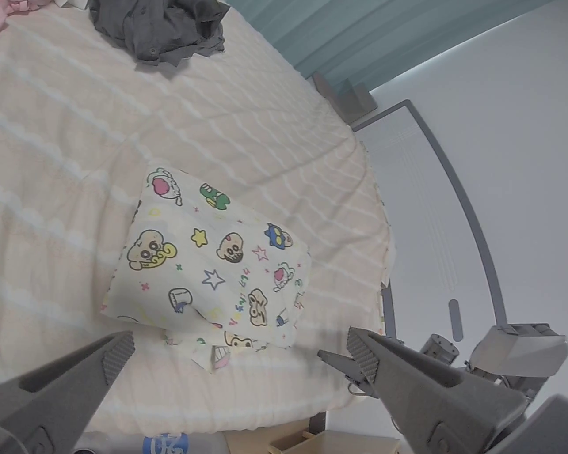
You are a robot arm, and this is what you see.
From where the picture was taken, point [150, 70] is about 32.1 cm away.
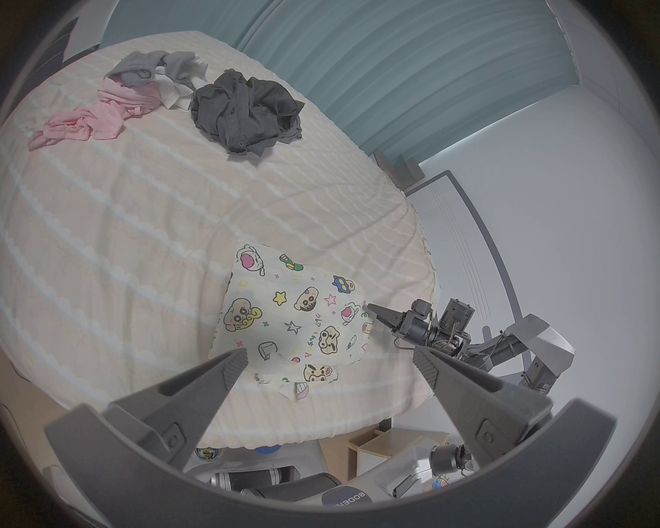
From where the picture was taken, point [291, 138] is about 51.1 cm away.
